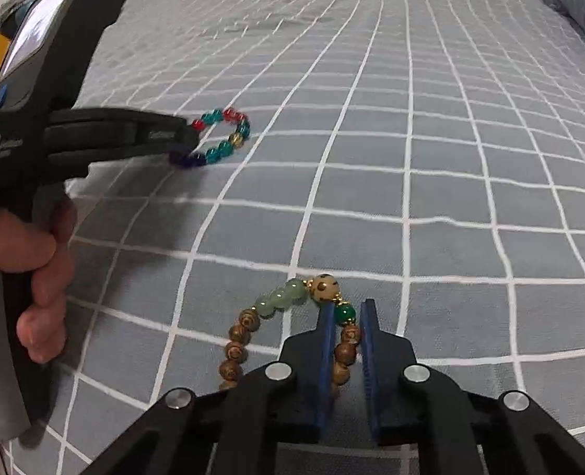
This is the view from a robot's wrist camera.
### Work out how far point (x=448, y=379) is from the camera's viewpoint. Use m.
0.069

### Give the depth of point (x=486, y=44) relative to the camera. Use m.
0.355

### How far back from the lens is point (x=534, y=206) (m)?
0.147

